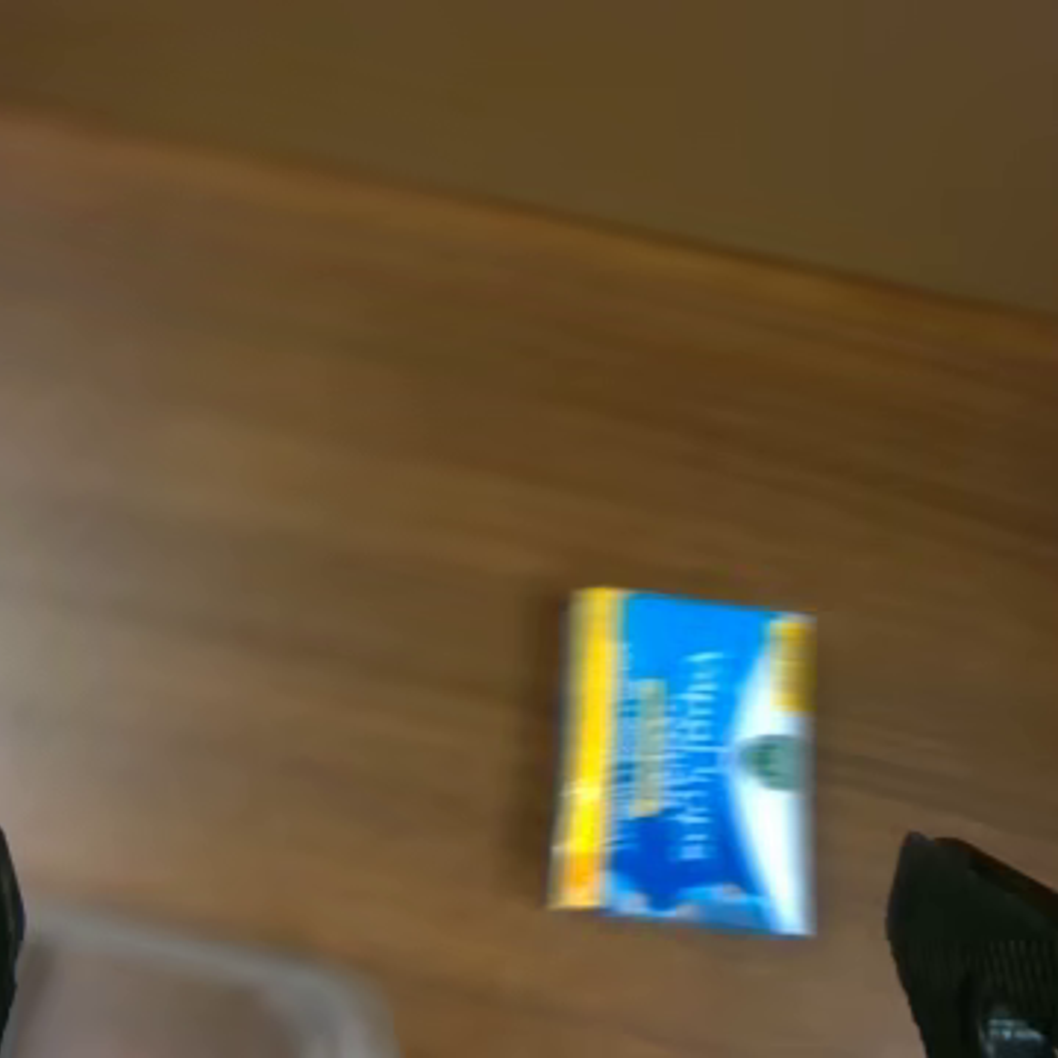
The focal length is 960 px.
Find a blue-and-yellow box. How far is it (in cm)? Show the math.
Location: (692, 762)
Edges: (680, 924), (700, 601)
Size in pixels = sqrt((700 - 680)**2 + (924 - 601)**2) = 324 px
Physical size ~ 11.2 cm
Depth = focal length * physical size / size in pixels = 960 * 11.2 / 324 = 33.2 cm
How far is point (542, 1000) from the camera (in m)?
0.322
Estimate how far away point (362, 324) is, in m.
0.418
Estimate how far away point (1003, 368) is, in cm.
43.8
